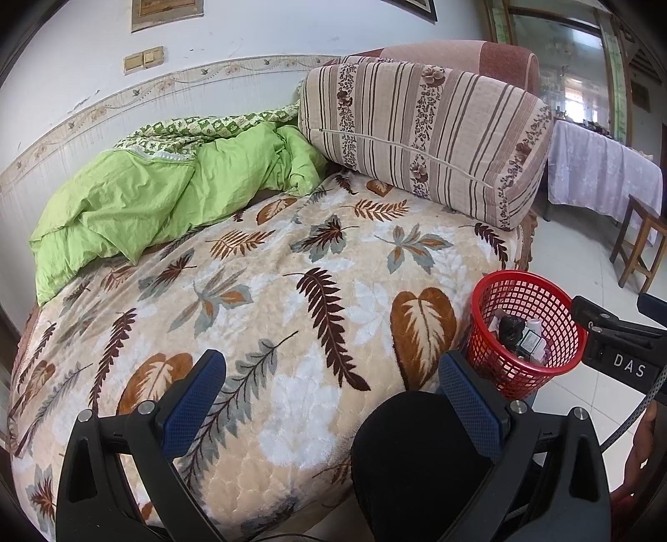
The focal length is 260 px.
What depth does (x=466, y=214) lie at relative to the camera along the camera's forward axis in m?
0.538

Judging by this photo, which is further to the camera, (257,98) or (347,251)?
(257,98)

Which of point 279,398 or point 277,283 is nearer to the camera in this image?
point 279,398

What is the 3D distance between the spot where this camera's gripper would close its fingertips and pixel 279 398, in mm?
164

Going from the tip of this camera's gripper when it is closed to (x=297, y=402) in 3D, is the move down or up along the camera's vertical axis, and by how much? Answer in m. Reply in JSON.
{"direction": "down", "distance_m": 0.098}

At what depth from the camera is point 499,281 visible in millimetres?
363

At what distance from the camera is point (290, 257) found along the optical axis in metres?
0.478

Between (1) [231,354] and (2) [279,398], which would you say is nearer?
(2) [279,398]

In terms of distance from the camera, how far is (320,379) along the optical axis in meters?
0.270

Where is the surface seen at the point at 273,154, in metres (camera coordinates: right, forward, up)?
(-0.195, 0.758, 0.406)

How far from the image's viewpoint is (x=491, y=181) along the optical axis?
41.7 cm

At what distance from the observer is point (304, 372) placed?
0.276 metres

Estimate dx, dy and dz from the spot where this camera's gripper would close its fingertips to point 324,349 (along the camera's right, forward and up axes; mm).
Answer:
(-10, 169, -52)

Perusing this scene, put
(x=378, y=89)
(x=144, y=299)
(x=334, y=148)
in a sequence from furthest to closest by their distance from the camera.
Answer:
(x=334, y=148) → (x=378, y=89) → (x=144, y=299)

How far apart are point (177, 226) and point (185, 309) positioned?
373mm

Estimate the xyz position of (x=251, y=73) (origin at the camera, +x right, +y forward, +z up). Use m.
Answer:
(-0.361, 0.825, 0.906)

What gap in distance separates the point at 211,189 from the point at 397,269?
0.593 m

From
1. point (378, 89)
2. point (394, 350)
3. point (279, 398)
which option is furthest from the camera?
point (378, 89)

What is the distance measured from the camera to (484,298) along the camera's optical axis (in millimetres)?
366

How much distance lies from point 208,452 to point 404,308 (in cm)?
30.1

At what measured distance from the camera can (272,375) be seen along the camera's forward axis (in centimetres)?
27.3

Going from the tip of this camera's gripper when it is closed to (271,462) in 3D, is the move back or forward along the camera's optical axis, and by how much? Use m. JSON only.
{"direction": "forward", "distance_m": 0.070}

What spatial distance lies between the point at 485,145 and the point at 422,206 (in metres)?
0.238

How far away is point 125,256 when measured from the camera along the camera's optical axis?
1.828ft

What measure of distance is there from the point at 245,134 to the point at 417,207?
2.044ft

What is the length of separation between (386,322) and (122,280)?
2.014 feet

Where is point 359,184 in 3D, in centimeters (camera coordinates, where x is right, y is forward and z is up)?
(8.7, 79.0, 30.1)
